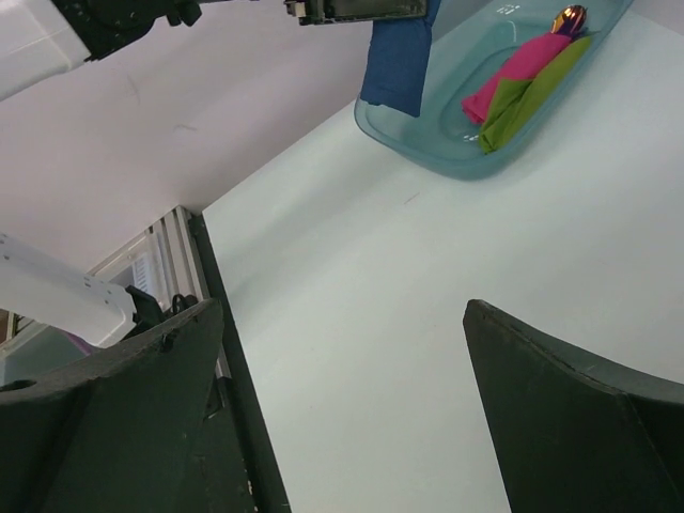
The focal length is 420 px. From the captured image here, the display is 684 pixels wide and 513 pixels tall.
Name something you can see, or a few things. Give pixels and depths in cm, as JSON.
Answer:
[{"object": "utensils", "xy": [566, 18], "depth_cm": 56.9}]

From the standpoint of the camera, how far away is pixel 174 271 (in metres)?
0.72

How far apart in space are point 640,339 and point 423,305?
0.719 feet

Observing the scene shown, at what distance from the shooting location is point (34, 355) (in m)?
0.79

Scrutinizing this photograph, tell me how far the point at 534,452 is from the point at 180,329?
9.3 cm

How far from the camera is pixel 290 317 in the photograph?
1.904 ft

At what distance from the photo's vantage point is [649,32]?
532 mm

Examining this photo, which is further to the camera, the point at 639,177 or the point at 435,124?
the point at 435,124

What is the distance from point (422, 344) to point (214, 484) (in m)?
0.31

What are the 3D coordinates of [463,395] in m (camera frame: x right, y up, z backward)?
(0.124, -0.145, -0.442)

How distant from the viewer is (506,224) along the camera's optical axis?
1.654ft

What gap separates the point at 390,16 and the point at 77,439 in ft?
1.12

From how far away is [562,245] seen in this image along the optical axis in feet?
1.53

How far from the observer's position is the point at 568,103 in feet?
1.77

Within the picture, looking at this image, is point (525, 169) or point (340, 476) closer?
point (340, 476)

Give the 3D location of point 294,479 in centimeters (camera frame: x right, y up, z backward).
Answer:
(-6.1, -25.5, -48.0)

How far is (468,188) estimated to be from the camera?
21.54 inches

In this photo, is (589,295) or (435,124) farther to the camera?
(435,124)
